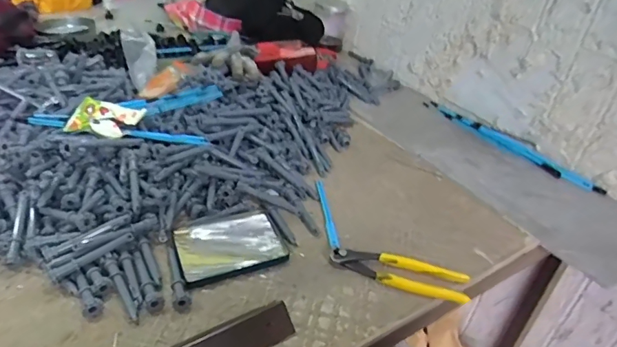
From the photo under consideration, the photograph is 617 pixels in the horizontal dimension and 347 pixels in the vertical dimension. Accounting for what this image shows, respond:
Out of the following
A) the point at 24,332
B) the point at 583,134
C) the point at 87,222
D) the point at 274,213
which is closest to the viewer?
the point at 24,332

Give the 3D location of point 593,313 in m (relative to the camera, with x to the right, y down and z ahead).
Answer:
(0.479, 0.236, 0.741)

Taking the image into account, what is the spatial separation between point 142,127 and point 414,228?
1.392 feet

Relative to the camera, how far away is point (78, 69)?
29.35 inches

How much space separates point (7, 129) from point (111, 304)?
1.063 feet

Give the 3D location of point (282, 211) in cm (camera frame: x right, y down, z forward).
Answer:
(-3.5, 5.1, 60.1)

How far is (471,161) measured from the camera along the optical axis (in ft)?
2.403

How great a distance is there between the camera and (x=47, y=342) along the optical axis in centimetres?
43.2

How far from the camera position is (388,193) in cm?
66.3

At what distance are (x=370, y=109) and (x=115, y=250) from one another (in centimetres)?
56.2

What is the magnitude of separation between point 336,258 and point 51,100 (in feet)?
1.639

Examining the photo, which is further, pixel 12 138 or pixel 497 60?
pixel 497 60

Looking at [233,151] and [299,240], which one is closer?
[299,240]

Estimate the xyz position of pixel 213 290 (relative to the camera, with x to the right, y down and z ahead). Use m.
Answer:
(-0.108, 0.132, 0.497)

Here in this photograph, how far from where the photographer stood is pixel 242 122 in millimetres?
742

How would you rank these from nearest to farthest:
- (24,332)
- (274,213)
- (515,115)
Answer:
(24,332), (274,213), (515,115)

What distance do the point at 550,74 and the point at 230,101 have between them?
52.4 centimetres

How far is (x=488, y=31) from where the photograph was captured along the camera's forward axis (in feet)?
2.547

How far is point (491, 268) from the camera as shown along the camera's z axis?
554mm

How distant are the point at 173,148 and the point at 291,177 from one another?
0.579 feet

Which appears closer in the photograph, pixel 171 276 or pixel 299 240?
pixel 171 276

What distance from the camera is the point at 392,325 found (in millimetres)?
474

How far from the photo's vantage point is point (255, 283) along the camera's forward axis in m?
0.511
